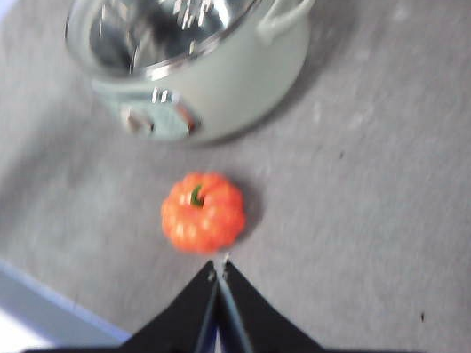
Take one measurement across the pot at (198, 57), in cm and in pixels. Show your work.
Physical size ~ 23.5 cm
Edges: (76, 62), (304, 62)
Apparent size = 304 - 76 = 228 px
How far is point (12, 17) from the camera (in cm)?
79.9
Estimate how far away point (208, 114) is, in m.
0.39
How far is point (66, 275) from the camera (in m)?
0.47
